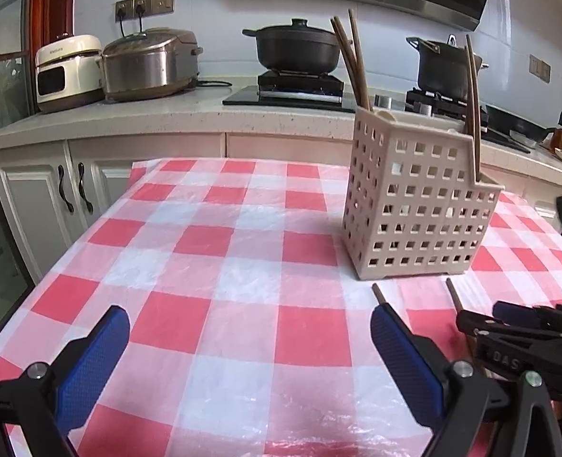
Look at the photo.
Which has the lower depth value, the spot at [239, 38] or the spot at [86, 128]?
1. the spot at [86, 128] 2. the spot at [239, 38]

1

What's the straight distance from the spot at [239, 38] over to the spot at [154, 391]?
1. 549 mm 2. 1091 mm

2

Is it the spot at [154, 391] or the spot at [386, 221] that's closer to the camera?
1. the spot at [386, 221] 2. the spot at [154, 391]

2

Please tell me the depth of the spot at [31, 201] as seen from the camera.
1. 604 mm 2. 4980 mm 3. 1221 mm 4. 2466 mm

1

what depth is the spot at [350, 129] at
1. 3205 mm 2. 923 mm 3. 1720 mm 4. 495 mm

4

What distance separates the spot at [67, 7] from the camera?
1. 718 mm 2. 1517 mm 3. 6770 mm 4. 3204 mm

1

